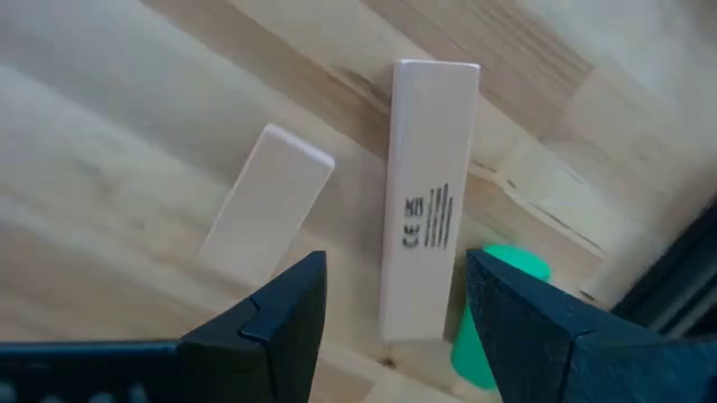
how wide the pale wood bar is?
0.033 metres.
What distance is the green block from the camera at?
0.172 metres.
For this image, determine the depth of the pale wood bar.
0.154 metres.
